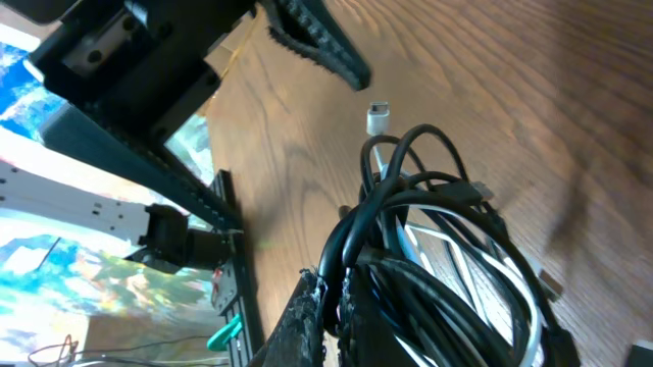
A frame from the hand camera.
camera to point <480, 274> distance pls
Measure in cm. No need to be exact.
Approximately 26 cm.
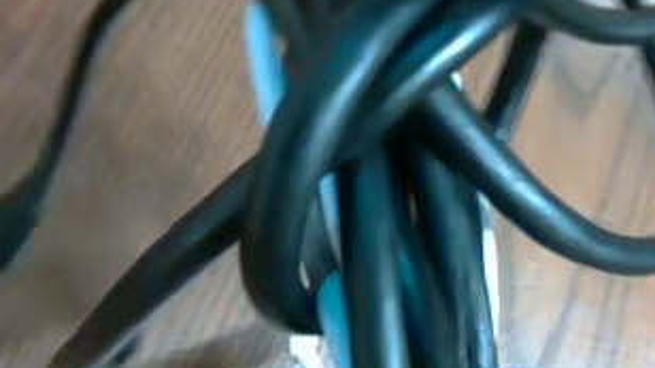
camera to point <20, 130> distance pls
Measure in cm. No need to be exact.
Approximately 23 cm.
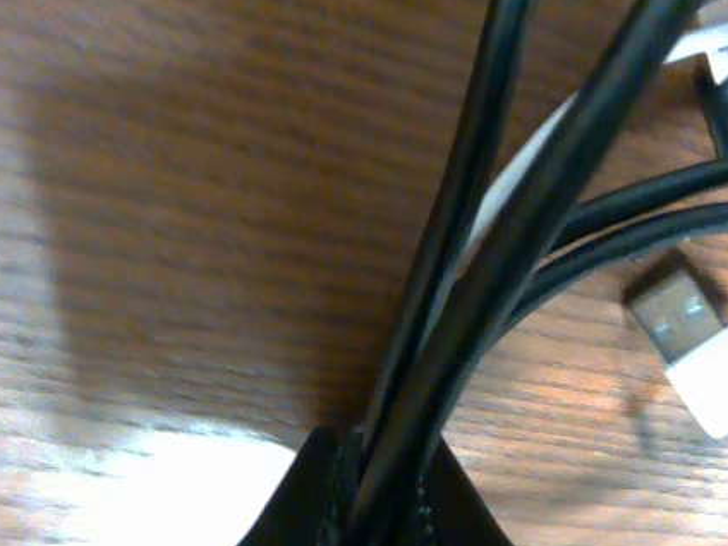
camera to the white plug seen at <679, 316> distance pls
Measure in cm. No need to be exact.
Approximately 10 cm.
